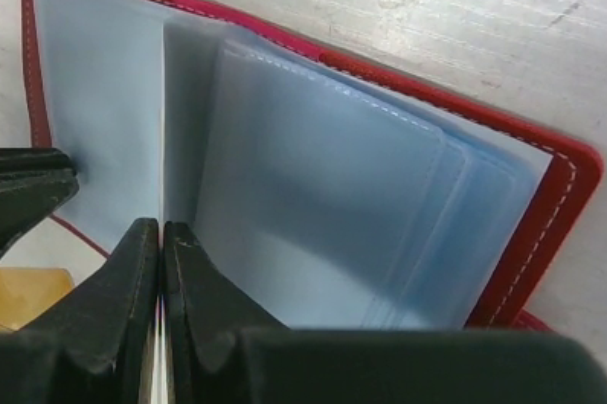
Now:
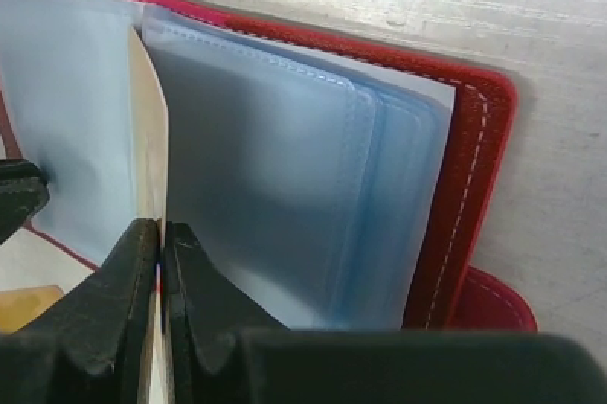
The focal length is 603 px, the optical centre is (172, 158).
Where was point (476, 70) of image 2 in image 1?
[564, 139]
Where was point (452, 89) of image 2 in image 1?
[540, 152]
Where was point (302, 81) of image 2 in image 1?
[388, 124]
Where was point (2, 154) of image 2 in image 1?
[28, 139]
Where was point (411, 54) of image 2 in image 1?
[501, 114]
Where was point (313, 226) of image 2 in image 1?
[371, 255]
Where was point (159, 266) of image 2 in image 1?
moved
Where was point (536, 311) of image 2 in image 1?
hidden
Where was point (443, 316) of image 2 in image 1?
hidden
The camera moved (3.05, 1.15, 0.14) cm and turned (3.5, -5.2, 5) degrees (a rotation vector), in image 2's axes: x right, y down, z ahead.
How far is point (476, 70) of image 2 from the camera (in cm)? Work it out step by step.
In image 1: (564, 139)
Lens distortion: small
Corrected for the turn = (564, 139) rotated by (-3.5, 5.2, -5) degrees = (644, 137)
Disparity in x = 644 - 476 = 168 px
Pixels from centre = 644 - 172 = 472 px
Depth = (focal length * move right - pixels from centre * move ahead) / disparity = (603 * 3.05 - 472 * 0.14) / 168 = (1839.15 - 66.08) / 168 = 1773.07 / 168 = 10.6 cm
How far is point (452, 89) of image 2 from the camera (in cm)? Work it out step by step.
In image 1: (540, 152)
Lens distortion: small
Corrected for the turn = (540, 152) rotated by (-3.5, 5.2, -5) degrees = (619, 153)
Disparity in x = 619 - 452 = 167 px
Pixels from centre = 619 - 172 = 447 px
Depth = (focal length * move right - pixels from centre * move ahead) / disparity = (603 * 3.05 - 447 * 0.14) / 167 = (1839.15 - 62.58) / 167 = 1776.57 / 167 = 10.6 cm
